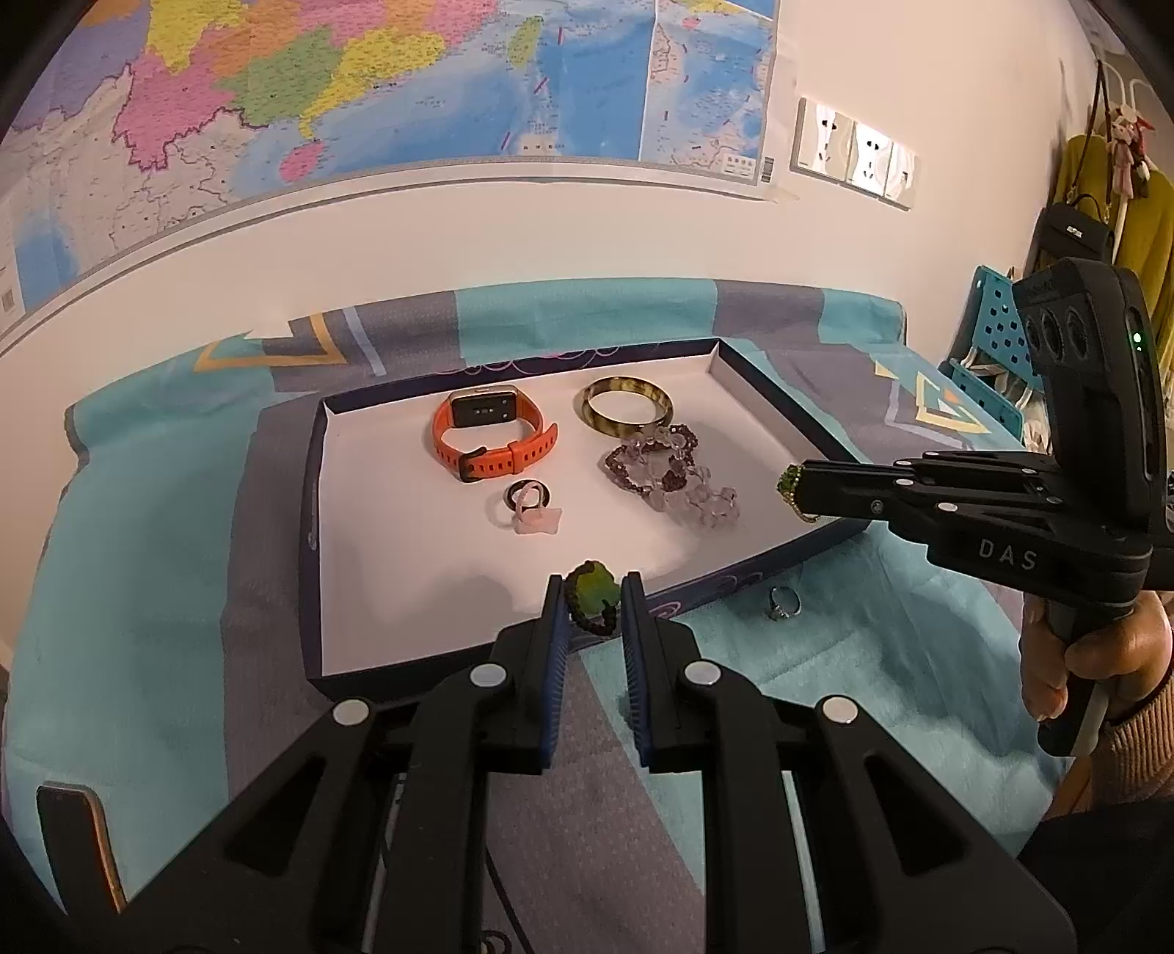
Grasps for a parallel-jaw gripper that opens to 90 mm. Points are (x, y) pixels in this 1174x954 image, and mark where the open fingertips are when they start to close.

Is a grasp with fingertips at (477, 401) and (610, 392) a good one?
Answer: No

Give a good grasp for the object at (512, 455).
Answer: [[420, 444], [569, 432]]

